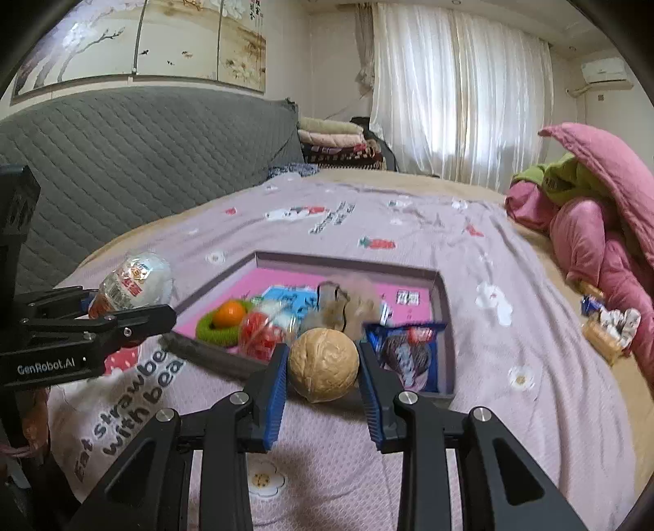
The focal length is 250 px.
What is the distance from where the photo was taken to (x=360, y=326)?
0.642ft

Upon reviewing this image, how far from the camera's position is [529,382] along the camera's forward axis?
187mm

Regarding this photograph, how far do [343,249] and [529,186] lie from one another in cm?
81.1

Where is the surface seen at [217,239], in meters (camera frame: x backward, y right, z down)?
(-0.504, -0.232, -0.101)

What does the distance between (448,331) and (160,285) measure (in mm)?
253

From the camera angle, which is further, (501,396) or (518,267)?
(518,267)

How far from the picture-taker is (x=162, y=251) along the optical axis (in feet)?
1.57

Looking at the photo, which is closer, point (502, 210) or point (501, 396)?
point (501, 396)

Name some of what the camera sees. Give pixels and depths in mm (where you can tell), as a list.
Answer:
- plush toy [348, 306]: 205 mm
- shallow box [441, 295]: 300 mm
- grey quilted headboard [122, 163]
- tan walnut [323, 364]: 98 mm
- lilac printed bedspread [408, 228]: 572 mm
- green ring [219, 336]

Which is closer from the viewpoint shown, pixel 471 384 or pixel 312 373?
pixel 312 373

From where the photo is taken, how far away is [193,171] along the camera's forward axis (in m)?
0.85

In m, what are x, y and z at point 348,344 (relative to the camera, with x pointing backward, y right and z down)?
(-0.106, 0.010, 0.025)

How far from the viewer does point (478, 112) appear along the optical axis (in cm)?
179.4

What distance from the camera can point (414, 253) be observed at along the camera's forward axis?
0.47 meters

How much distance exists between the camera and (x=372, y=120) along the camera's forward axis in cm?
222.4

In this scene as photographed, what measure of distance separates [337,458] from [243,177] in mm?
1289

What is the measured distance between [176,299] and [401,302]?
13.10 inches

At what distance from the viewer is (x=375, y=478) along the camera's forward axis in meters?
0.14
